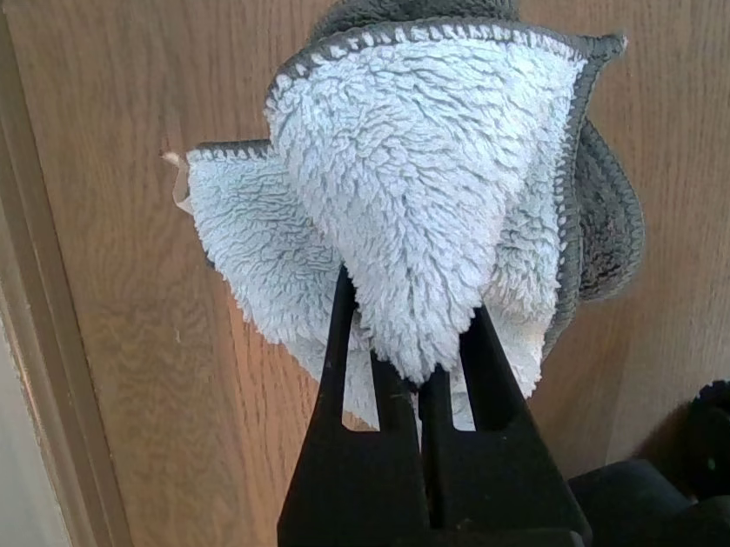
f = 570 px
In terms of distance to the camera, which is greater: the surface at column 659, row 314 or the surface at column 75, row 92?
the surface at column 659, row 314
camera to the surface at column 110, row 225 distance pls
0.467 metres
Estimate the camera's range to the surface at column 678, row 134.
0.448 metres
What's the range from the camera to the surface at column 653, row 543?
0.376 metres
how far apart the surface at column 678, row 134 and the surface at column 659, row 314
0.159 metres
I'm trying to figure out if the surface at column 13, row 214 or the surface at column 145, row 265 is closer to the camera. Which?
the surface at column 13, row 214
